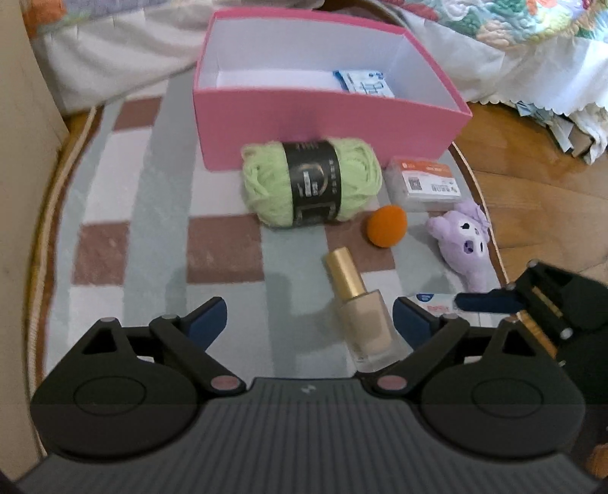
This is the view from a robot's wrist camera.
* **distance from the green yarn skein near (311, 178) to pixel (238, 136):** 8.4 cm
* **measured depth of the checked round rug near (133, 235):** 24.2 cm
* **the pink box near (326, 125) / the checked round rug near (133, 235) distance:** 21.4 cm
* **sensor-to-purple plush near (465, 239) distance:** 26.8 cm
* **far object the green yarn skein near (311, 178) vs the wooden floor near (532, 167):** The wooden floor
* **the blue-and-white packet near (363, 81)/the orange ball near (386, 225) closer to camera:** The orange ball
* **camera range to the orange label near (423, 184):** 29.5 cm
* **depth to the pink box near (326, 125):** 24.9 cm
